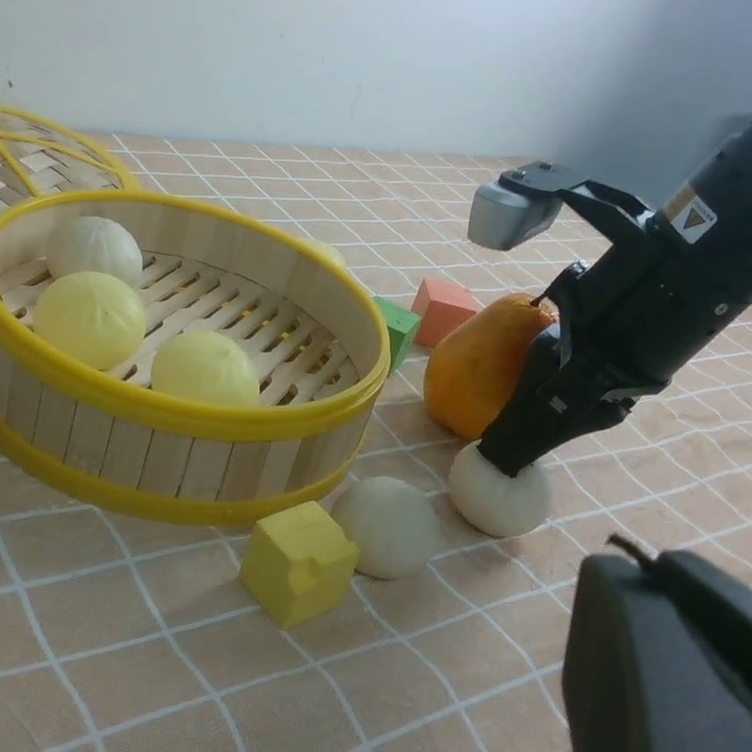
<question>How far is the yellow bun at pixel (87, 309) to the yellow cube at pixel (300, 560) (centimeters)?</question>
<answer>It comes to 16.6 centimeters.</answer>
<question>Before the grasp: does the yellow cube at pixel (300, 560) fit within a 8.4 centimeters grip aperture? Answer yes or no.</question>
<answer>Yes.</answer>
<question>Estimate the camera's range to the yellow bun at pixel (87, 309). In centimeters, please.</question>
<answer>46.2 centimeters.</answer>
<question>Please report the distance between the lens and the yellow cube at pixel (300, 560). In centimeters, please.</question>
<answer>It's about 39.0 centimeters away.</answer>
